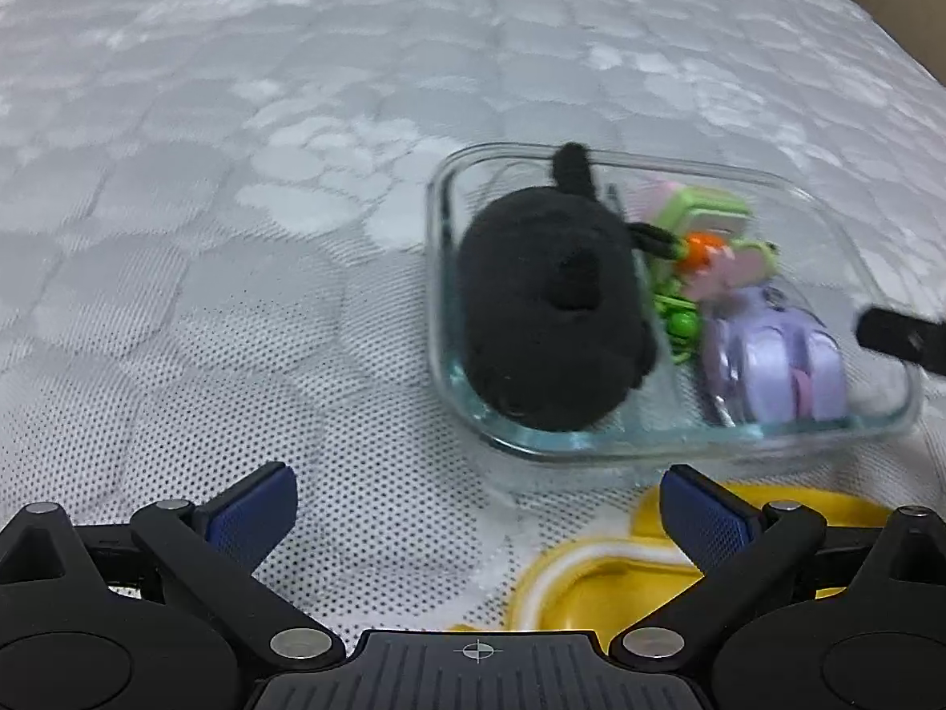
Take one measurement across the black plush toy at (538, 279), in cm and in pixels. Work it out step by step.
Actual span ~ 7.9 cm
Opposite edges: (479, 211), (632, 388)
Span in the image = sqrt((632 - 479)**2 + (388 - 211)**2) = 234 px
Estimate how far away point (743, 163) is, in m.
0.36
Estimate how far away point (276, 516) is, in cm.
12.8
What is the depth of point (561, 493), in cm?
20.5
